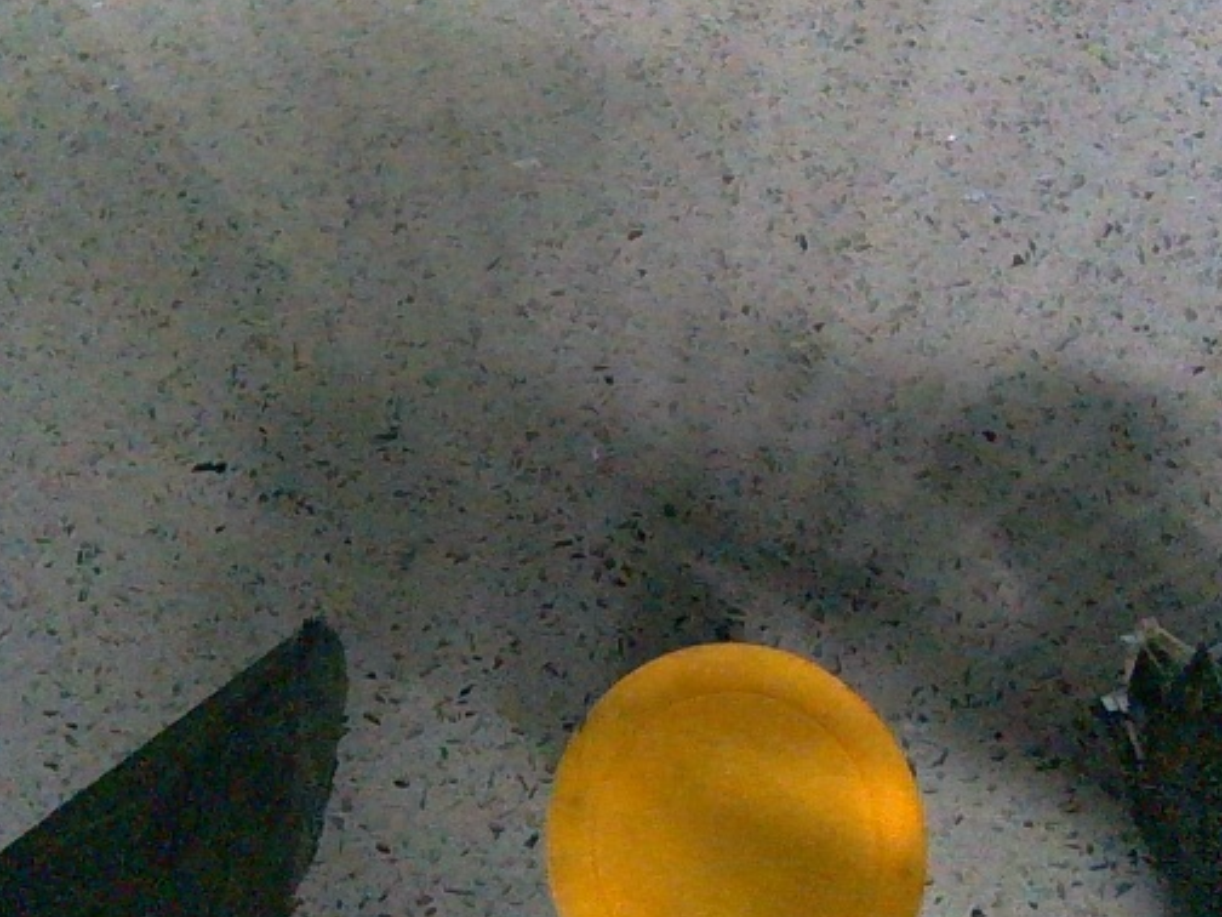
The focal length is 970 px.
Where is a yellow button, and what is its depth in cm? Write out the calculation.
Pixel: (735, 840)
Endpoints: (549, 833), (924, 833)
Size in the image = 924 - 549 = 375 px
True size ~ 3.6 cm
Distance = focal length * true size / size in the image = 970 * 3.6 / 375 = 9.3 cm
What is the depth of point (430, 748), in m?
0.166
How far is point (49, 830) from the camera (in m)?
0.069
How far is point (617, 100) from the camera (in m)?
0.223
